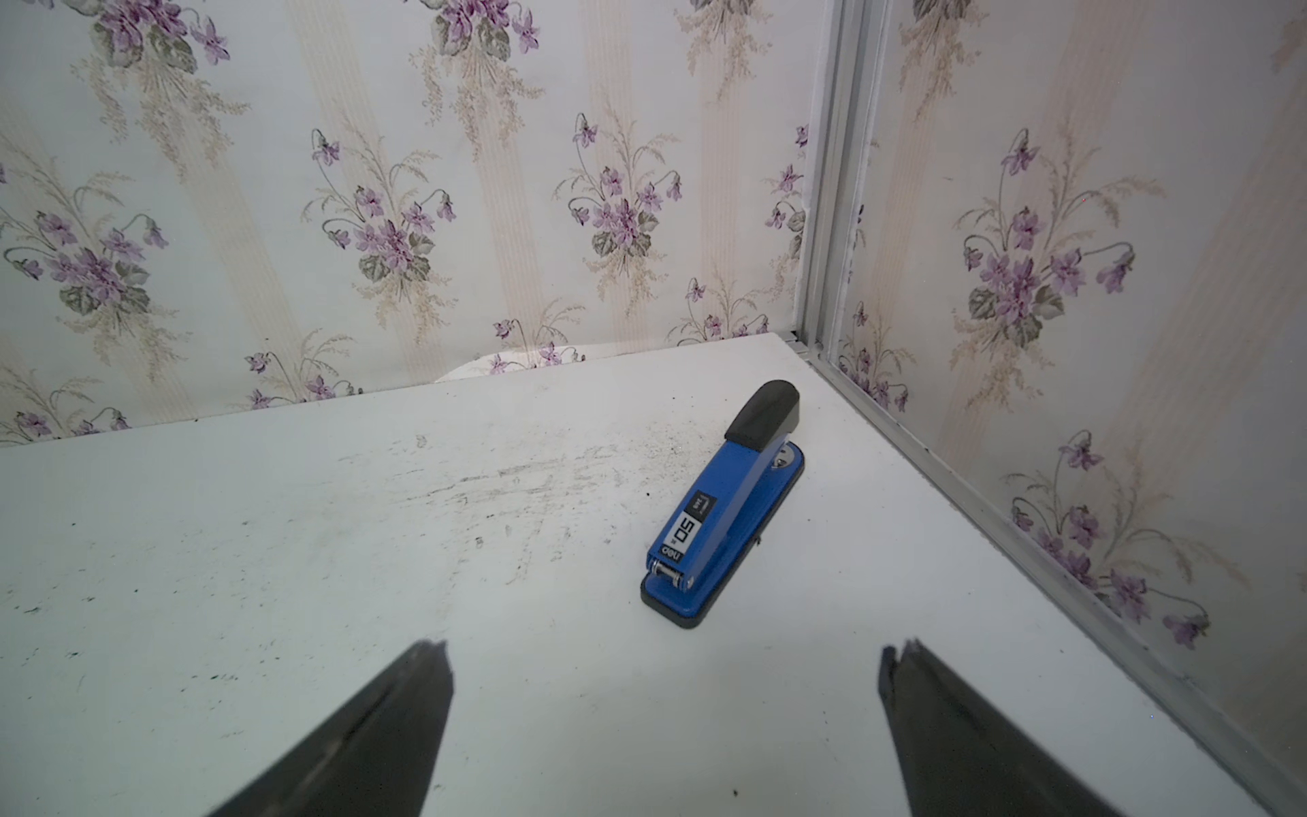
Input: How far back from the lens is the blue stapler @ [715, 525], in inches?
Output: The camera is 9.4 inches from the blue stapler @ [715, 525].
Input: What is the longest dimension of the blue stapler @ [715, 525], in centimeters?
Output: Roughly 15.0 centimeters at its longest.
